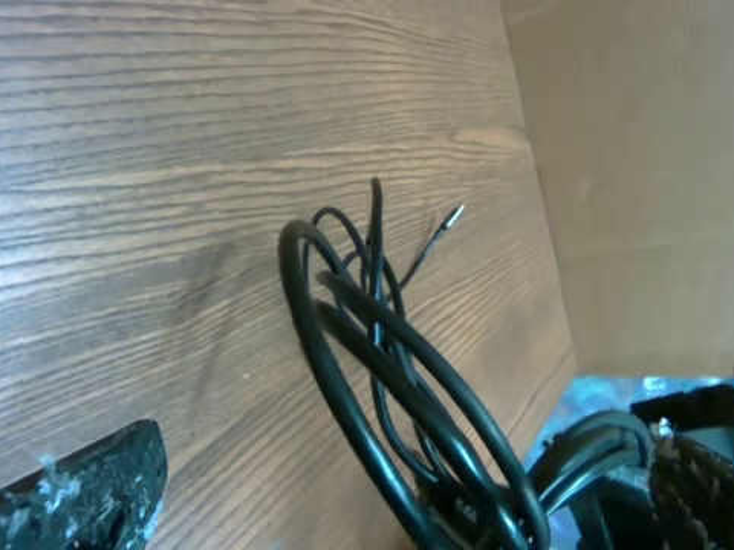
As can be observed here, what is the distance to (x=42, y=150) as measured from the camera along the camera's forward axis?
0.27m

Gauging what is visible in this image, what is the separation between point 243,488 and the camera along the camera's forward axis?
1.094ft

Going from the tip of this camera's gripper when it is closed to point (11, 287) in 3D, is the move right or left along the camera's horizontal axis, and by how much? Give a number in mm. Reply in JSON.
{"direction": "left", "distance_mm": 178}

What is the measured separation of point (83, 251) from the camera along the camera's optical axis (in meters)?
0.28

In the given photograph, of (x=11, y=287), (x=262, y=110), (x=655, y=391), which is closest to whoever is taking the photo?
(x=11, y=287)

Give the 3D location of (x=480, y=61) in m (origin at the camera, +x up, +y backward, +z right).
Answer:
(0.298, -0.680, 0.160)

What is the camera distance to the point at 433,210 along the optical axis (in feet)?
1.78

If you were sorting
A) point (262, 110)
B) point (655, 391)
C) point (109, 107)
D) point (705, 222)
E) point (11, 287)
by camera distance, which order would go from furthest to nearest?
point (655, 391), point (705, 222), point (262, 110), point (109, 107), point (11, 287)

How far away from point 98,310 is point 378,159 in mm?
284

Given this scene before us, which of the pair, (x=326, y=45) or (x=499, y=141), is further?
(x=499, y=141)

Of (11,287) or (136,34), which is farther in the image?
(136,34)

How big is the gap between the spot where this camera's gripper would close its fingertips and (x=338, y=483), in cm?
32.9

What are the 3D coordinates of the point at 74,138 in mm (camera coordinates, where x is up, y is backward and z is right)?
(74, -282, -157)

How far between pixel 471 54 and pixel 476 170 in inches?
6.60

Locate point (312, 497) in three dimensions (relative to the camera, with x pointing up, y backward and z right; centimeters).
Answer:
(-16.6, -37.4, -4.0)

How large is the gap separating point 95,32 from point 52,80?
0.04 m

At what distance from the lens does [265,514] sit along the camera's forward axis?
0.34m

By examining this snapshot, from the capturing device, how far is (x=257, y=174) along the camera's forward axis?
37.1 cm

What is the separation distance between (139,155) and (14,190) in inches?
2.69

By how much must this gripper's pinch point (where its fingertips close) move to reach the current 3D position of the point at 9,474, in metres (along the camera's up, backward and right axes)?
(-0.059, -0.151, -0.173)

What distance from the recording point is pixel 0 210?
255 mm

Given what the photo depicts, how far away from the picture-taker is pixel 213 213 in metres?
0.34

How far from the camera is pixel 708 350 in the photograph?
0.70 metres

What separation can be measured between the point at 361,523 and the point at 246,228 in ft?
0.84

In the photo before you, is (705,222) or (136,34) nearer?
(136,34)

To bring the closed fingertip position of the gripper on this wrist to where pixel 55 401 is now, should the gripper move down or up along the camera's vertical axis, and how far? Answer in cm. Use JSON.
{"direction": "down", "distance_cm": 2.9}

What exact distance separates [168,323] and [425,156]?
33.8 centimetres
